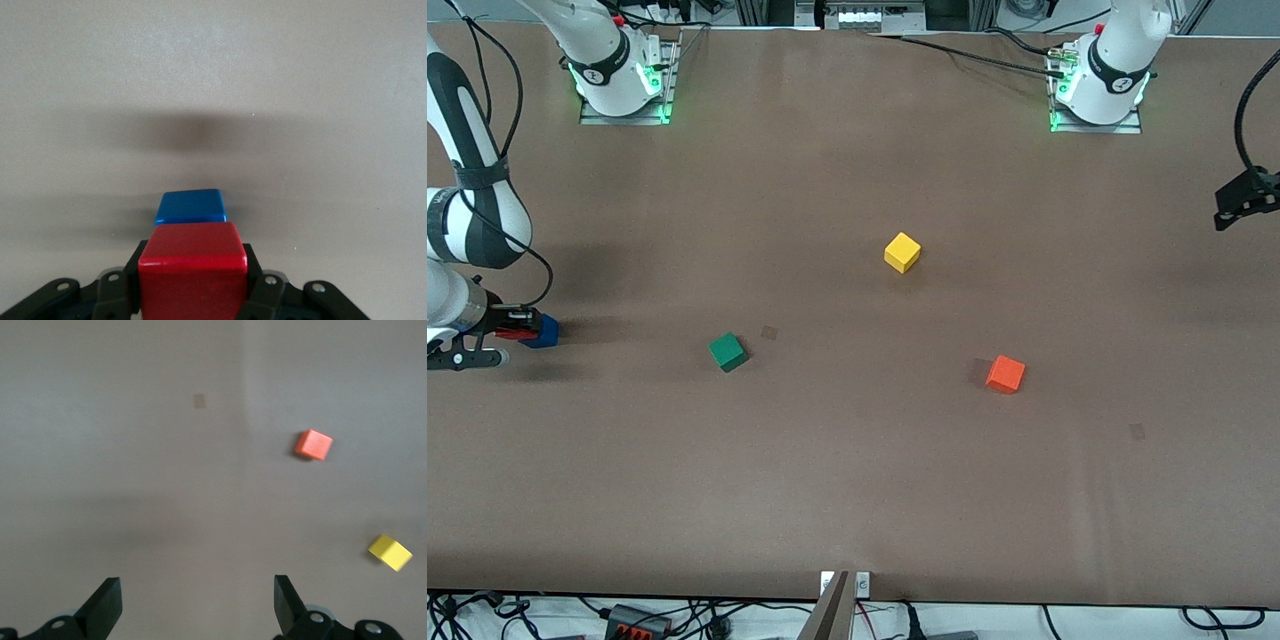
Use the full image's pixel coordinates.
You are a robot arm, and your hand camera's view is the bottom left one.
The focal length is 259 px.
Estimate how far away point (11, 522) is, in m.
0.591
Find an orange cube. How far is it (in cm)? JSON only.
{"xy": [313, 444], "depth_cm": 52.5}
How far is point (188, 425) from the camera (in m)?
0.562
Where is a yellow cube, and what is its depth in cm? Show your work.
Pixel: (389, 553)
Opposite edges: (382, 562), (397, 542)
Apparent span = √((397 − 382)² + (562 − 542)²) = 25 px
Actual span ≈ 5.5 cm
Depth = focal length × actual span ÷ apparent span = 259 × 5.5 ÷ 25 = 57.0 cm
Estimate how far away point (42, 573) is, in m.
0.608
